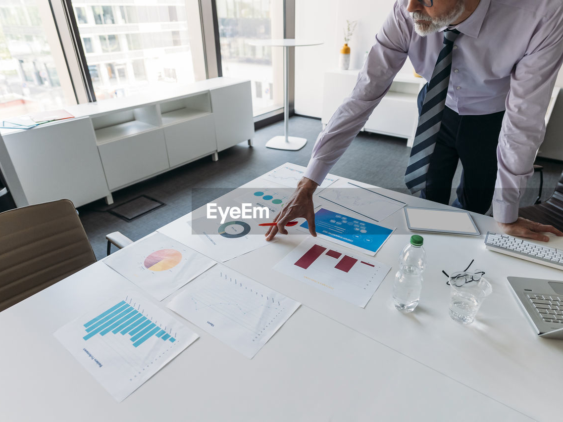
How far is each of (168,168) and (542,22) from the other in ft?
9.77

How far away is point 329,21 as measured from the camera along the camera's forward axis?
4616 millimetres

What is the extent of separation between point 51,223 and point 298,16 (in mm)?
4540

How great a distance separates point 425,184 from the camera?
180cm

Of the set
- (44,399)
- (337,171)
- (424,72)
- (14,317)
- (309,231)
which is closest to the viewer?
(44,399)

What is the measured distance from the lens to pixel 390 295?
103cm

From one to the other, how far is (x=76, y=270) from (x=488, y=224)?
1669 mm

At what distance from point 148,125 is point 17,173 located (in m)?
1.18

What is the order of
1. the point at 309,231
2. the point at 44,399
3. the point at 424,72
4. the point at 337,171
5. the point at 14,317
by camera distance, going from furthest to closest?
the point at 337,171, the point at 424,72, the point at 309,231, the point at 14,317, the point at 44,399

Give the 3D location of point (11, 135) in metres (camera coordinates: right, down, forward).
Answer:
(-1.77, -0.50, 2.31)

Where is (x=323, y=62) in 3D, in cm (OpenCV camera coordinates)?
(59, -210, 489)

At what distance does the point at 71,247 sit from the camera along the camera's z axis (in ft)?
4.66

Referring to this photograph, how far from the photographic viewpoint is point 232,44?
14.7ft

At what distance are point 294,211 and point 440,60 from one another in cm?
86

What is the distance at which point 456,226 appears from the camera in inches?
51.9

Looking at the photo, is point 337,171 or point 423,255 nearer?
point 423,255

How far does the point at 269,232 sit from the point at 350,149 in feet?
10.3

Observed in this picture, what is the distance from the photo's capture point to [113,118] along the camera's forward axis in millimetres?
3284

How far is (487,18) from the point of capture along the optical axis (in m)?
1.27

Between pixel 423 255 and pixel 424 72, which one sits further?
pixel 424 72

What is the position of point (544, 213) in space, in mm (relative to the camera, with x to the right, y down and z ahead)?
(1444, 16, 1881)

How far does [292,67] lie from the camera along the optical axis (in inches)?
204

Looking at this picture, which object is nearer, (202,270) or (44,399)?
(44,399)
